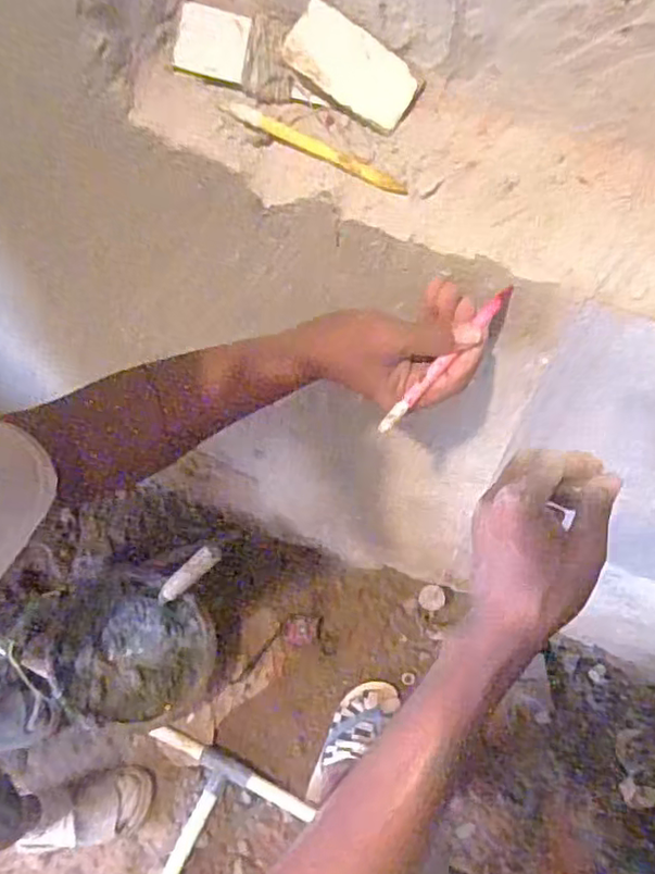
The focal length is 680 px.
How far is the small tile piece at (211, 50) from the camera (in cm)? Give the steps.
Edge pixels: (175, 34), (247, 52)
True size ~ 5.1 cm
Apparent size = sqrt((247 - 175)**2 + (52 - 34)**2) = 74 px
Depth = focal length * true size / apparent size = 680 * 5.1 / 74 = 46.9 cm
